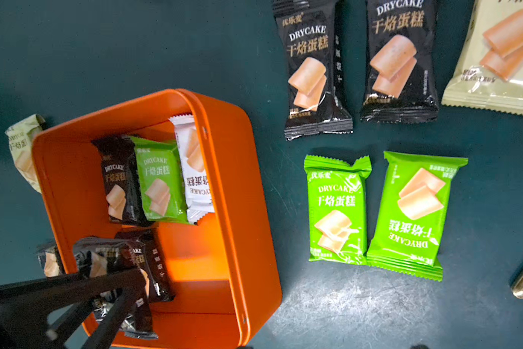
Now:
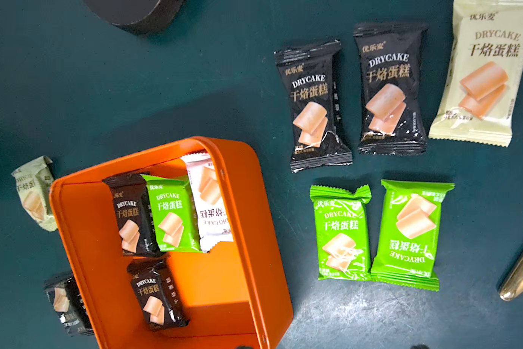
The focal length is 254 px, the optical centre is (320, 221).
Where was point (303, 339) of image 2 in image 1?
[291, 324]
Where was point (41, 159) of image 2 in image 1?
[33, 117]
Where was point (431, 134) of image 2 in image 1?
[445, 100]
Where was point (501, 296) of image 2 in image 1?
[514, 293]
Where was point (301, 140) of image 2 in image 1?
[297, 102]
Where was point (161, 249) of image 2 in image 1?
[148, 217]
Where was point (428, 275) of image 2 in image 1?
[430, 262]
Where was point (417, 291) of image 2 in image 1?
[418, 281]
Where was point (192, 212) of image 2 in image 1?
[179, 179]
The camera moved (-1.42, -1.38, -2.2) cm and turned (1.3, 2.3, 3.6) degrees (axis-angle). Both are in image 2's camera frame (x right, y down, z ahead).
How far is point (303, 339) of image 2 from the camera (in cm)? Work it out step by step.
In image 1: (291, 324)
Lens distortion: small, but non-square pixels can throw off triangulation
Depth ≈ 26.3 cm
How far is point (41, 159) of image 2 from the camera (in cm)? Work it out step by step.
In image 1: (33, 117)
Lens distortion: small, but non-square pixels can throw off triangulation
Depth ≈ 29.5 cm
